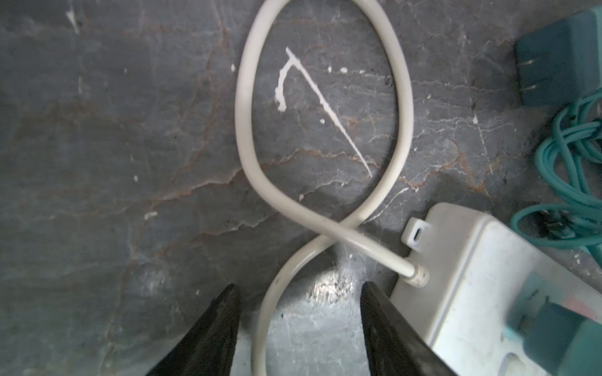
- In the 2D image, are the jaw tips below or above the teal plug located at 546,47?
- In the 2D image, the jaw tips are below the teal plug located at 546,47.
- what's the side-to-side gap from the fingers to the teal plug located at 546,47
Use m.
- I need to move sideways to line up with the teal plug located at 546,47, and the move is 0.137m to the right.
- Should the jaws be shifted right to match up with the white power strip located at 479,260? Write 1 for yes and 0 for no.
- 1
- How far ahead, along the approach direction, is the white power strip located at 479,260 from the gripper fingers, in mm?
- In the pointing direction, the distance still to close between the jaws and the white power strip located at 479,260 is 9mm.
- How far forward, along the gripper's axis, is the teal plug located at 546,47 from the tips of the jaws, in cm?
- The remaining forward travel before the fingers are even with the teal plug located at 546,47 is 7.0cm.
